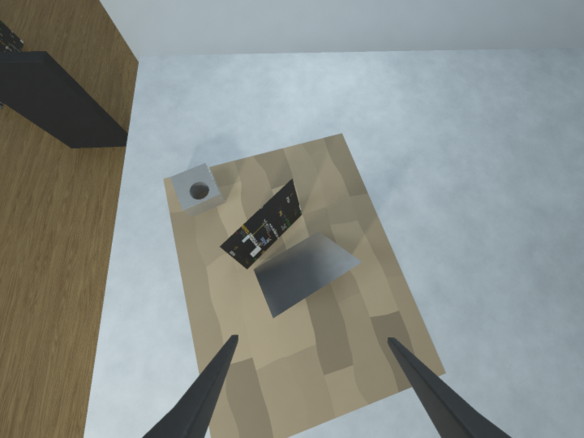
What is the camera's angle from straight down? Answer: 17°
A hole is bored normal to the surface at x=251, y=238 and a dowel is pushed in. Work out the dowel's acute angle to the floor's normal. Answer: 74°
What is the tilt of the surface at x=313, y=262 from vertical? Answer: 36°
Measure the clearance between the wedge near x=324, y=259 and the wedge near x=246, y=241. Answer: 8 millimeters
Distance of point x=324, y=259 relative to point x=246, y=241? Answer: 125 millimeters
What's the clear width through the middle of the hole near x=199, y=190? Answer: 35 millimeters
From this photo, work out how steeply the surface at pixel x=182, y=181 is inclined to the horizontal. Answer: 0°
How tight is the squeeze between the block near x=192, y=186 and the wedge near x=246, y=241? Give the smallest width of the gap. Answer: 93 millimeters
